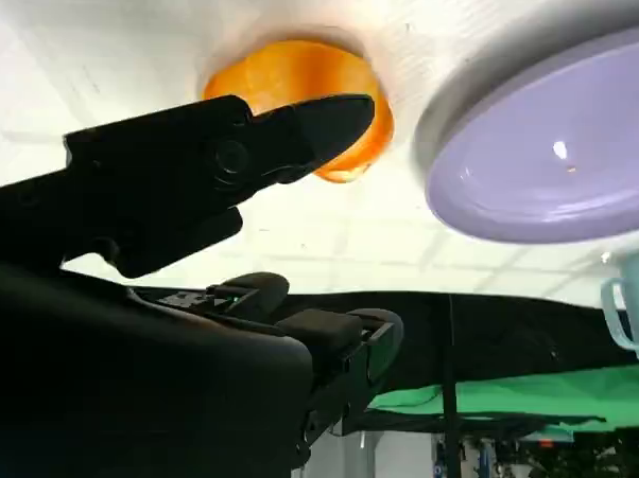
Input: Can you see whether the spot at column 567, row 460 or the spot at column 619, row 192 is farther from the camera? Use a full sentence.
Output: Of the spot at column 567, row 460 and the spot at column 619, row 192, the more distant from the viewpoint is the spot at column 567, row 460.
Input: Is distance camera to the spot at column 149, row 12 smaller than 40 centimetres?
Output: yes
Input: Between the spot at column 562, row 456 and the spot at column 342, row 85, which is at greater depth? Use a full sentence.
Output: Comparing the spot at column 562, row 456 with the spot at column 342, row 85, the object at greater depth is the spot at column 562, row 456.
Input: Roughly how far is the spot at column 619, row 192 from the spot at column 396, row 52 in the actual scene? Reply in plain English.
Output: Straight-line distance, the spot at column 619, row 192 to the spot at column 396, row 52: 21.1 centimetres.
